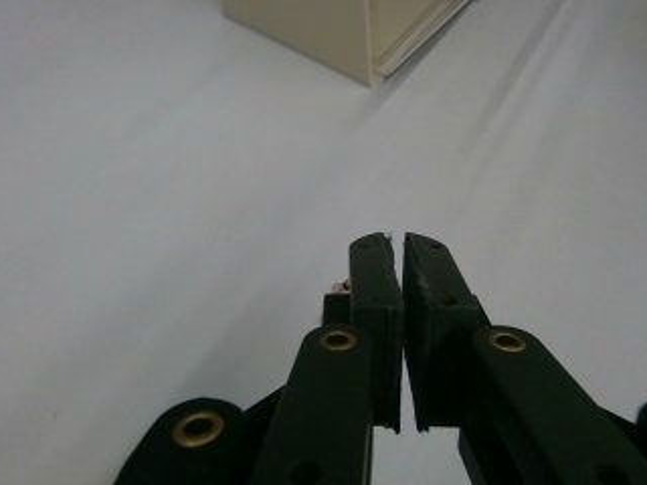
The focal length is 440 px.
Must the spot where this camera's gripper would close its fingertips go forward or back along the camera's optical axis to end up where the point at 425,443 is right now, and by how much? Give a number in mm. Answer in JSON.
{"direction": "forward", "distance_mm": 73}

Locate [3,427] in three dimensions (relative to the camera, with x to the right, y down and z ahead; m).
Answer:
(-0.127, 0.074, 0.184)

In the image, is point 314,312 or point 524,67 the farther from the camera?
point 524,67

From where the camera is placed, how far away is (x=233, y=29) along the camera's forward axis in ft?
1.06

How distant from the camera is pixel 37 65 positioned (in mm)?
293

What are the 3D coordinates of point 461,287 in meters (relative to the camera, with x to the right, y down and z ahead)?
(0.026, 0.009, 0.082)

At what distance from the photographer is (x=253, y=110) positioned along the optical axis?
28.3 centimetres

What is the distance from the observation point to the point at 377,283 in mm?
87

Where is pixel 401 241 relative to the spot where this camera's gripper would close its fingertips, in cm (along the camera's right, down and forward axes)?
(2.5, -0.8, 12.6)

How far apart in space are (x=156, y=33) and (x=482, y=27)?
250 millimetres

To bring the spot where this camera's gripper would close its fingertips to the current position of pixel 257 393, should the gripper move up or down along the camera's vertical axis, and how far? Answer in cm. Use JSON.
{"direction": "down", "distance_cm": 5.8}

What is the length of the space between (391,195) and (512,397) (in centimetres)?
20.2

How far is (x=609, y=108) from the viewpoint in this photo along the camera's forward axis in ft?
1.01

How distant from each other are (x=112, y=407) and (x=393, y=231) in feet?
0.51

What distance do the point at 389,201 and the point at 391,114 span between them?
71 mm

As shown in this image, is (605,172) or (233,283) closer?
(233,283)

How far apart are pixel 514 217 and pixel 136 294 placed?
0.21 metres

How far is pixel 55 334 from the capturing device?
0.20 meters

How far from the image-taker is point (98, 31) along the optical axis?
1.029ft

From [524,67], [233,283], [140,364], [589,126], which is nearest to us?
[140,364]

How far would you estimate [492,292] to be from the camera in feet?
0.74

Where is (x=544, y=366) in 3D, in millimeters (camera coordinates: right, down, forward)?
(34, 19, 64)

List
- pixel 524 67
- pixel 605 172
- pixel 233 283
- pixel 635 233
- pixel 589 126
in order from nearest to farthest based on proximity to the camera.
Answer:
pixel 233 283
pixel 635 233
pixel 605 172
pixel 589 126
pixel 524 67

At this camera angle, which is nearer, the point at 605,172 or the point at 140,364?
the point at 140,364

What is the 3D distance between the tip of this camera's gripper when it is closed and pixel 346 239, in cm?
12.5

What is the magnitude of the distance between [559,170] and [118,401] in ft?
0.91

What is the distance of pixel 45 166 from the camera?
252mm
